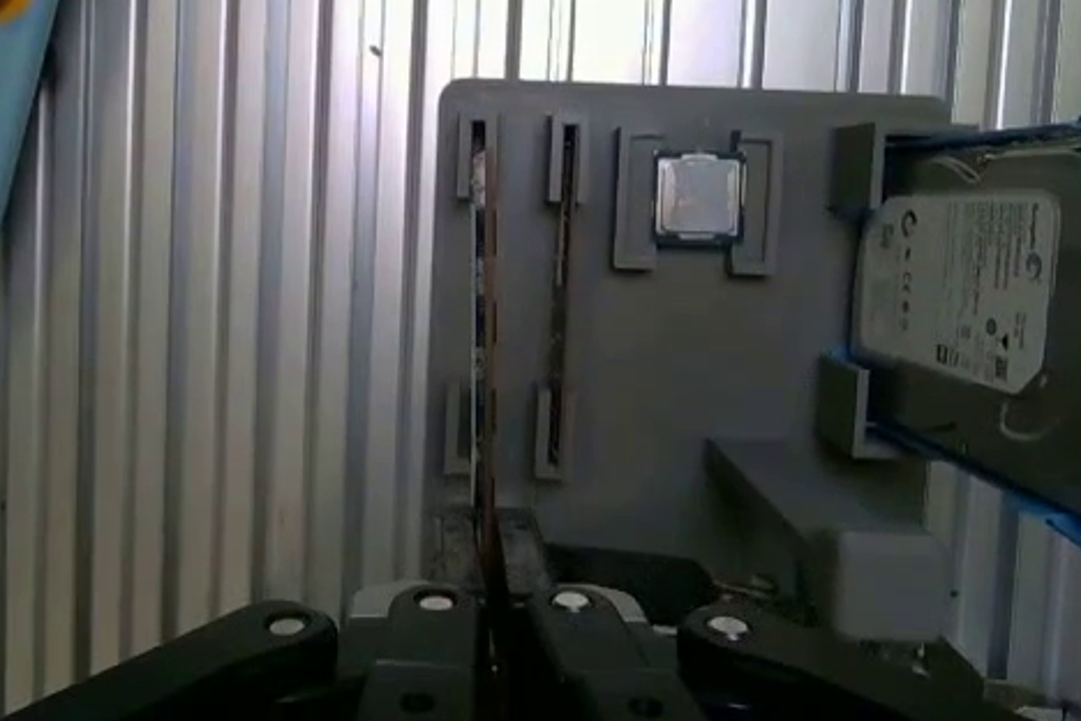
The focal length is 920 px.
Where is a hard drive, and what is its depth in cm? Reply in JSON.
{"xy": [1001, 285], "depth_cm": 27.1}
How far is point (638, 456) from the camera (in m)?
0.379
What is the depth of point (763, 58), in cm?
37.3
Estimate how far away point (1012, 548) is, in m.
0.380
